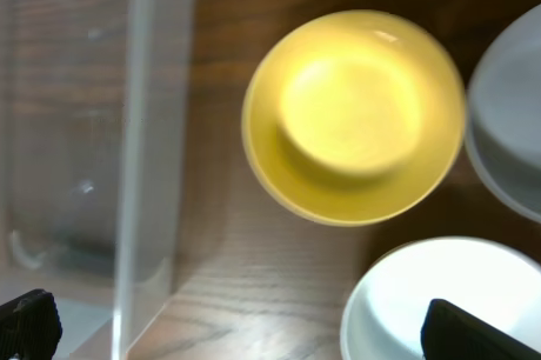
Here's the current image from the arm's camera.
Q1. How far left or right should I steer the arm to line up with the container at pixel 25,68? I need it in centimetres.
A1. The sideways correction needed to align the end effector with the container at pixel 25,68 is 17.6 centimetres to the left.

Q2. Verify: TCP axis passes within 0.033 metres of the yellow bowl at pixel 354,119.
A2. no

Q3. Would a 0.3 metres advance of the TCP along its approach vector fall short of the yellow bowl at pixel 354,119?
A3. no

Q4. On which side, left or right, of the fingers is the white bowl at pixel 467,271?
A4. Measured against the claw, the white bowl at pixel 467,271 lies right.

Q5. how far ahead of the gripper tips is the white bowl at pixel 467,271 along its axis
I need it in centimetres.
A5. For the fingertips to be even with the white bowl at pixel 467,271, the arm must advance 12.8 centimetres.

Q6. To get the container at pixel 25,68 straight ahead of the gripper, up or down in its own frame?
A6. In the tool frame, the vertical direction toward the container at pixel 25,68 is up.

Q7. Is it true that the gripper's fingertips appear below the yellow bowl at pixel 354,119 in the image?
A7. Yes.

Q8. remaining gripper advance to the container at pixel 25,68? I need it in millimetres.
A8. To be level with the container at pixel 25,68, the gripper must still advance 254 millimetres.

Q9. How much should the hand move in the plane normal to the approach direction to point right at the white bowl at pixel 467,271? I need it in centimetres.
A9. To center the white bowl at pixel 467,271 on the tool axis, the gripper moves 14.8 centimetres to the right and 7.9 centimetres down.

